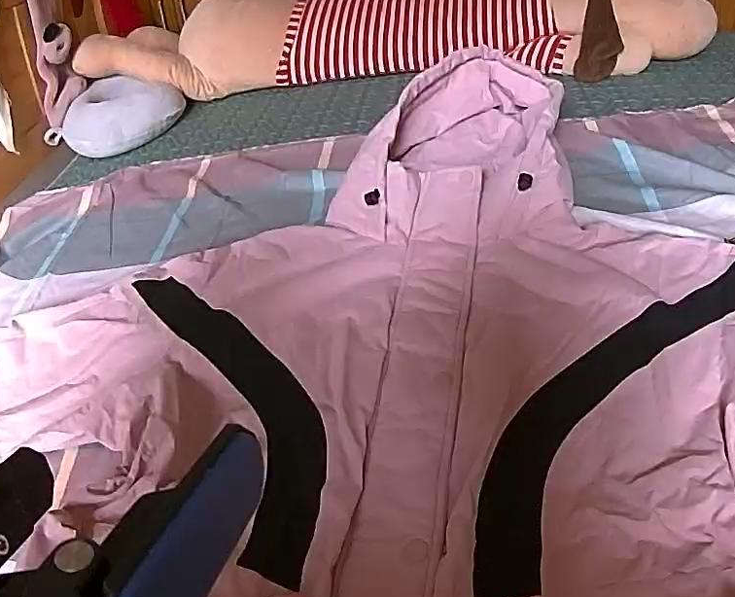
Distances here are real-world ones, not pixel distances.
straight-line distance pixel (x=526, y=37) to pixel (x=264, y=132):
48.7 cm
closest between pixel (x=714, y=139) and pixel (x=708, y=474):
pixel (x=708, y=474)
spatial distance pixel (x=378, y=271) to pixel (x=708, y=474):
35.5 cm
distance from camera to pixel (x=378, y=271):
58.4 cm
